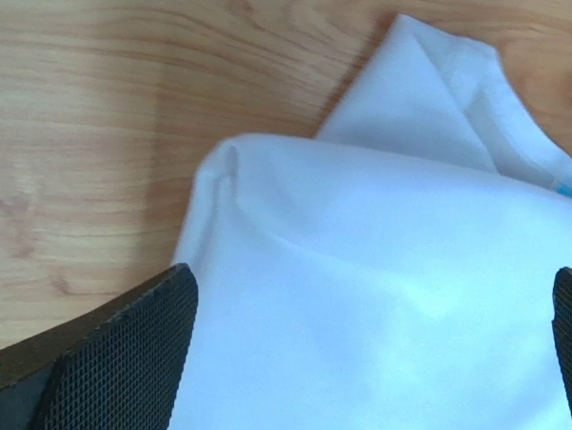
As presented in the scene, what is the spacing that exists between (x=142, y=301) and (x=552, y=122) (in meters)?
0.22

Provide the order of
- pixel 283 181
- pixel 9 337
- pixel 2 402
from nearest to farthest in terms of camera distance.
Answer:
pixel 2 402 → pixel 283 181 → pixel 9 337

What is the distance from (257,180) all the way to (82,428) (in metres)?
0.14

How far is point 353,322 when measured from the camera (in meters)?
0.26

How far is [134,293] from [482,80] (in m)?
0.19

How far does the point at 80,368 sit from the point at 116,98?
0.514 feet

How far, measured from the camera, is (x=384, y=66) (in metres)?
0.25

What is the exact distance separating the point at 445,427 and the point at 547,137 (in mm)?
144

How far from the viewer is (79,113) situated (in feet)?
0.77

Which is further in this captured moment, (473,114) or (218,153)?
(473,114)

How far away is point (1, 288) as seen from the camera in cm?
24.9

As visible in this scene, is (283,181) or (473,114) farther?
(473,114)

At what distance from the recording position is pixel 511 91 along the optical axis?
0.26m

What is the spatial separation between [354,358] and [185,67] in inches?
5.38

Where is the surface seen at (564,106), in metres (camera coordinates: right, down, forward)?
(0.131, -0.051, 0.275)

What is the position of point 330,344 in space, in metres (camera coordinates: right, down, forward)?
(0.019, 0.054, 0.260)

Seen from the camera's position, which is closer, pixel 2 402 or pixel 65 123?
pixel 2 402

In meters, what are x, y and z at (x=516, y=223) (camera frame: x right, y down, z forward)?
(0.098, 0.004, 0.251)

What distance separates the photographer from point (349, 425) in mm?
272

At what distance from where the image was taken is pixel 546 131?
27.6 cm

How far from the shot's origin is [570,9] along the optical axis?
0.26m

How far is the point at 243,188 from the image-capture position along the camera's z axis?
23.5cm

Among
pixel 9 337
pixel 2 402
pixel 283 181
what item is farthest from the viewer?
pixel 9 337
